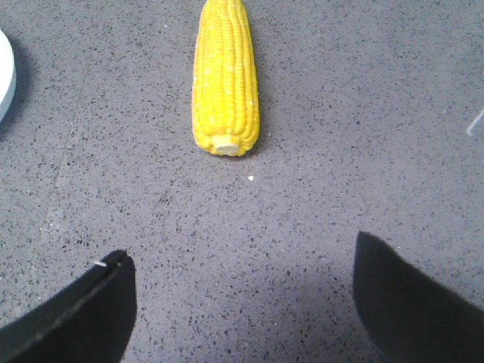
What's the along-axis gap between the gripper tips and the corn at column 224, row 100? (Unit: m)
It's 0.17 m.

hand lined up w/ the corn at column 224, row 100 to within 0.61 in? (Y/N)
N

